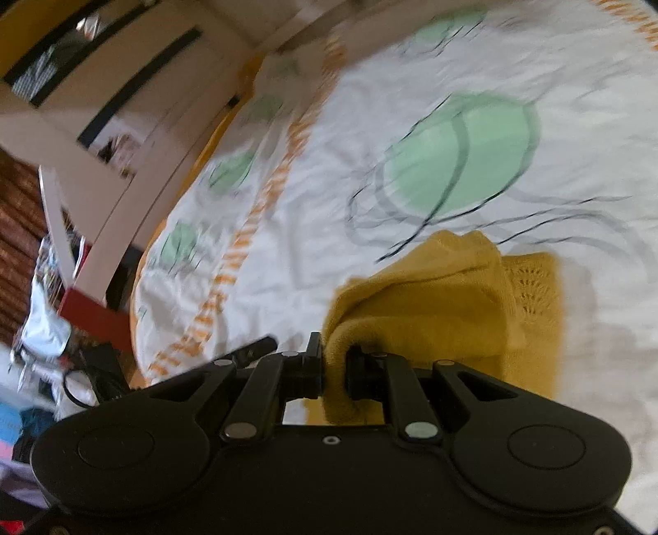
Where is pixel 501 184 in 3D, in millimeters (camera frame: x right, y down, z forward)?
(182, -95, 289)

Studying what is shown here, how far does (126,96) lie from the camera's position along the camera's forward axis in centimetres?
80.3

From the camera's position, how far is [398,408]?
6.5 cm

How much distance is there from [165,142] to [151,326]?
73.4 centimetres

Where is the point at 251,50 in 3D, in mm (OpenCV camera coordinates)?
(-384, -1034, 1125)

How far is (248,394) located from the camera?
71mm

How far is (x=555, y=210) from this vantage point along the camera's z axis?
0.745 feet

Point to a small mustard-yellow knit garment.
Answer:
(444, 296)

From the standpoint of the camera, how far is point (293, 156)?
26.69 inches

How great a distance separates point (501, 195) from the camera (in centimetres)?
28.3

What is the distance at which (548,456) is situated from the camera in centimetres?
4.0

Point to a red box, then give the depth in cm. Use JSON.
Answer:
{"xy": [95, 317], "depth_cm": 75.1}

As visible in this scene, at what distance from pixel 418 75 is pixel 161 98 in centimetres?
95.6

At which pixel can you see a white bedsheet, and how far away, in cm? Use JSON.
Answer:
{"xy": [312, 230], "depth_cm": 46.5}

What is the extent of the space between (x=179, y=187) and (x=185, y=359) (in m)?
0.724

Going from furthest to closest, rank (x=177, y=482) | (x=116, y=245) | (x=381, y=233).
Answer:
(x=116, y=245), (x=381, y=233), (x=177, y=482)

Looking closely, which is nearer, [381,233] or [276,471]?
[276,471]

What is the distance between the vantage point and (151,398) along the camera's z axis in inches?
2.41

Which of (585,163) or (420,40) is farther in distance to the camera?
(420,40)

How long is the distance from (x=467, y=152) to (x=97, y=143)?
1.199 m
